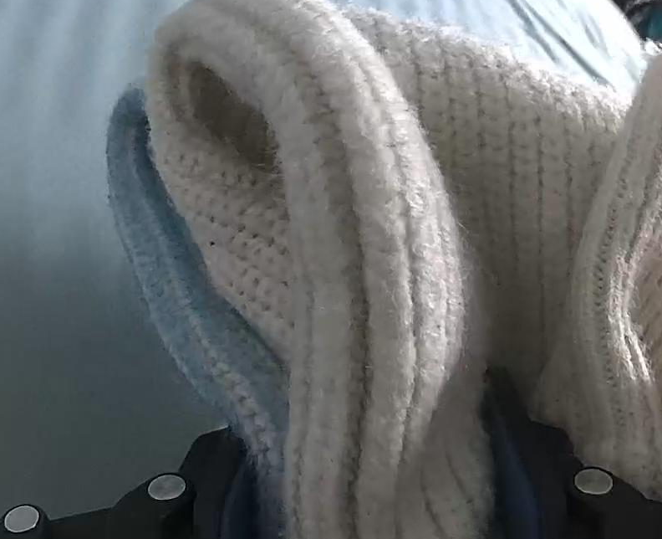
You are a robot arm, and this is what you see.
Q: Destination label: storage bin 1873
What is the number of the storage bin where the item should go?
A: The item should go in storage bin 1873.
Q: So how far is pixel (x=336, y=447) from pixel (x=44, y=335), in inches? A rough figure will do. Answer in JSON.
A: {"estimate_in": 7}
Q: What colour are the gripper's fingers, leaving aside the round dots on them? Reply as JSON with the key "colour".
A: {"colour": "black"}
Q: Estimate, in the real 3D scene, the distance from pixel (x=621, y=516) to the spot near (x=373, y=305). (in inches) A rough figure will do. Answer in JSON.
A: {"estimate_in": 2}
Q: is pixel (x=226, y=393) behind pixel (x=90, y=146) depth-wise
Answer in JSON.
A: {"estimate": false}
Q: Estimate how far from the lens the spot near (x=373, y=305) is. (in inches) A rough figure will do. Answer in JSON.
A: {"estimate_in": 3}
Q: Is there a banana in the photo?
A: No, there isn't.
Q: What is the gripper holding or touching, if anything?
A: Knitted fabric
